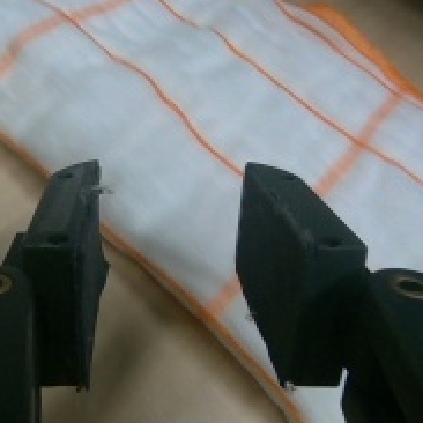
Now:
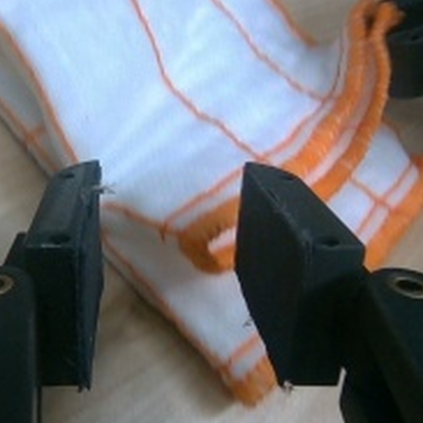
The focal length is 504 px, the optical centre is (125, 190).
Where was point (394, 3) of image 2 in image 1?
moved
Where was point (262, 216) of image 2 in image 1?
on the gripper
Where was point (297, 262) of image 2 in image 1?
on the gripper
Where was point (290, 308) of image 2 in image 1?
on the gripper
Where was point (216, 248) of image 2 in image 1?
hidden
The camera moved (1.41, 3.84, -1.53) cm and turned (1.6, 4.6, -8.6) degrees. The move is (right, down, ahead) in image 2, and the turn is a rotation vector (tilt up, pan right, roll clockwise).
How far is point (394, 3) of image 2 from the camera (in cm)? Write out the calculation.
Same point in image 1: it moved, so can't triangulate
Estimated depth: about 18.4 cm
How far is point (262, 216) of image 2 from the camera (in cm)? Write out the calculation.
Same point in image 1: it moves with the camera, so can't triangulate
Estimated depth: about 9.1 cm
